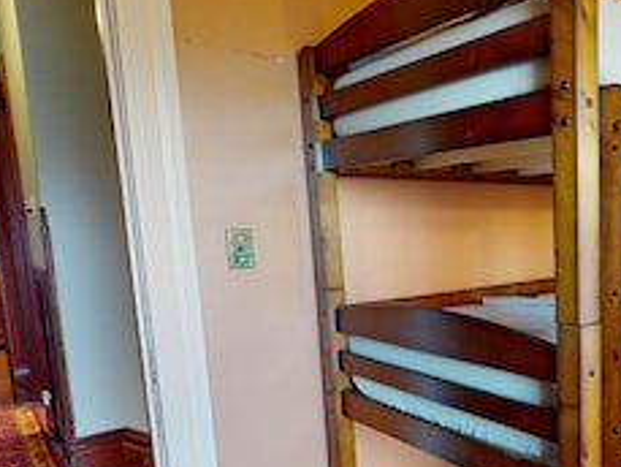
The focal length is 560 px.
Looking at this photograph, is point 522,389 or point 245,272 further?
point 245,272

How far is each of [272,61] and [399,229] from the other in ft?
2.09

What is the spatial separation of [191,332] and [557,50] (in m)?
1.22

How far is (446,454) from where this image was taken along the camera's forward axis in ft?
4.38

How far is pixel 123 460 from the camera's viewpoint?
141 inches

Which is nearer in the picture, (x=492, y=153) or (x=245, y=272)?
(x=492, y=153)

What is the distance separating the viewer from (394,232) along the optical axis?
2.00 m

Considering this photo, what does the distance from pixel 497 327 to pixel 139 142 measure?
40.1 inches

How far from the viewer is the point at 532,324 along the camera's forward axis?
1375 millimetres

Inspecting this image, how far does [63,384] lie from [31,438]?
36.9 inches

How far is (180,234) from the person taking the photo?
1.71 metres

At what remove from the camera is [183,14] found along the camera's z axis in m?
1.74

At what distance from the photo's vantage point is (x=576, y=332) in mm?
923

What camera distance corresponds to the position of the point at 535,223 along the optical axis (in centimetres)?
232

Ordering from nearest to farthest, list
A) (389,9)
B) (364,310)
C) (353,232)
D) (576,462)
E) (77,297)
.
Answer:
(576,462), (389,9), (364,310), (353,232), (77,297)

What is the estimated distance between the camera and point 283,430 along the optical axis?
71.7 inches

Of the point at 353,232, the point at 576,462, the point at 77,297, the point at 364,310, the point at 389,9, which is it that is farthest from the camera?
the point at 77,297

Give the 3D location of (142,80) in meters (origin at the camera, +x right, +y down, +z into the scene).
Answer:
(-0.35, -0.36, 1.69)

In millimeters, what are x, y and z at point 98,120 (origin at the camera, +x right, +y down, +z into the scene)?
(-966, -555, 3688)

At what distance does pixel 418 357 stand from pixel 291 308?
0.51 meters

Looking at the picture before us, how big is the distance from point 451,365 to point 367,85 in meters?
0.73

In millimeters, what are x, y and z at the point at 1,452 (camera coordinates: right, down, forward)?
(-1662, 1343, 4134)
